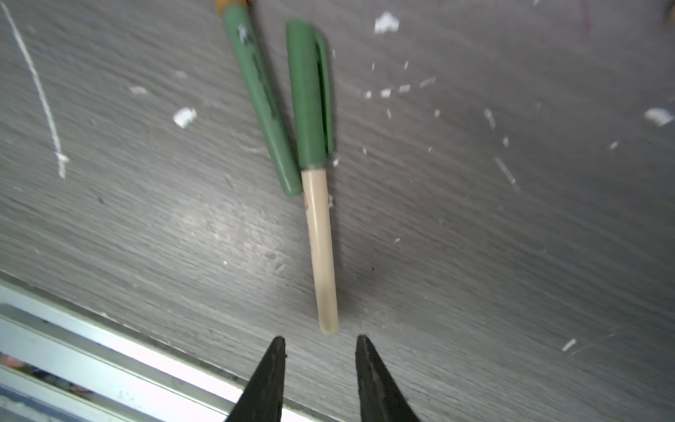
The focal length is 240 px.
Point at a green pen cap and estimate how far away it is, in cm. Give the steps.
Position in the image: (306, 46)
Edges: (291, 94), (330, 90)
Size in the image = √((330 - 291)² + (94 - 90)²) = 39 px
True size ≈ 1.8 cm
Distance = focal length · true size / size in the image = 240 · 1.8 / 39 = 11.1 cm
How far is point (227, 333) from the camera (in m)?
0.134
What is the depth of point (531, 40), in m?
0.108
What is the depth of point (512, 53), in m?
0.109
